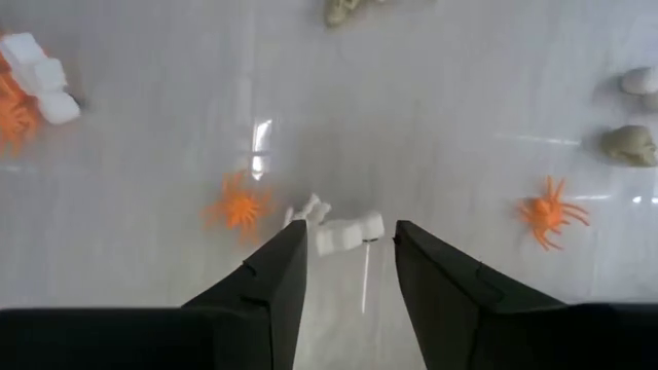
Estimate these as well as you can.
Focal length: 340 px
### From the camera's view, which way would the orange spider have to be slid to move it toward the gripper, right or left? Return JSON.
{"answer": "right"}

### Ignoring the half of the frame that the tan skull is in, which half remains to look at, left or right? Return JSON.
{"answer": "left"}

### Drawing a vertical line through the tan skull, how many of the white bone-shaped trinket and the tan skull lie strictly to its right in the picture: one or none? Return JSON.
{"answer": "none"}

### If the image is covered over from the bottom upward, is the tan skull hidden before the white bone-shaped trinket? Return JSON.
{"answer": "no"}

